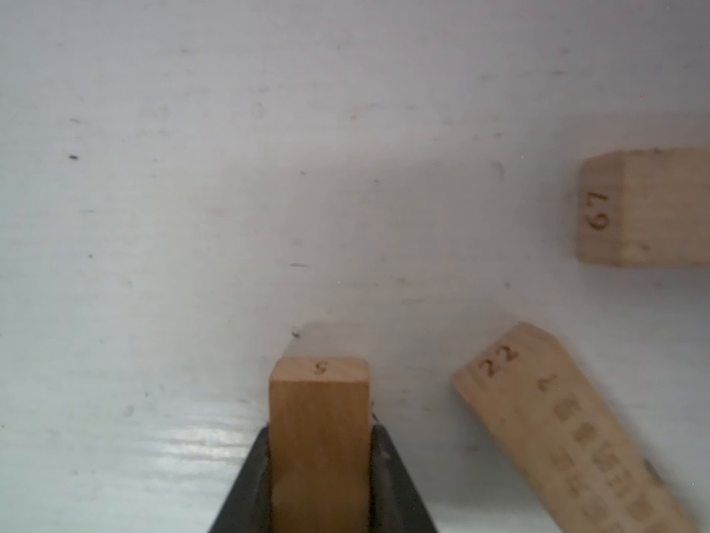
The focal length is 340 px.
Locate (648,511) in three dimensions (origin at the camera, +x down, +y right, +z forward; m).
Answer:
(0.055, 0.070, 0.094)

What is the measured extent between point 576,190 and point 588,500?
0.232ft

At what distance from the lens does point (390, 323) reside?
9.8 centimetres

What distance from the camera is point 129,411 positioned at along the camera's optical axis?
97 mm

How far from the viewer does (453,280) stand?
0.097 meters

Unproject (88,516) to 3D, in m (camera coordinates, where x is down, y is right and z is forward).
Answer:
(0.072, -0.083, 0.101)

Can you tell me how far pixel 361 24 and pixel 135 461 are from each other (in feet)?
0.437

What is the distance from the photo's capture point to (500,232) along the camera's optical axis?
0.095m

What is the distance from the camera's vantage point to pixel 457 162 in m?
0.093

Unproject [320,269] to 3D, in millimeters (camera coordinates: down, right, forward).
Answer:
(1, -10, 95)

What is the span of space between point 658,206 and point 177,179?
0.374ft

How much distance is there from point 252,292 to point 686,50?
12.4cm

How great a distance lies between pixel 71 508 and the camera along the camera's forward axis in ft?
0.327

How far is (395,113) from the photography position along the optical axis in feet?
0.301

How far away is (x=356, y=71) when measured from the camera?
90 mm

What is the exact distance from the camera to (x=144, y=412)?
0.098m

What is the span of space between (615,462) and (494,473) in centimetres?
2.9

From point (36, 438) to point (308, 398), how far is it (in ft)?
0.292
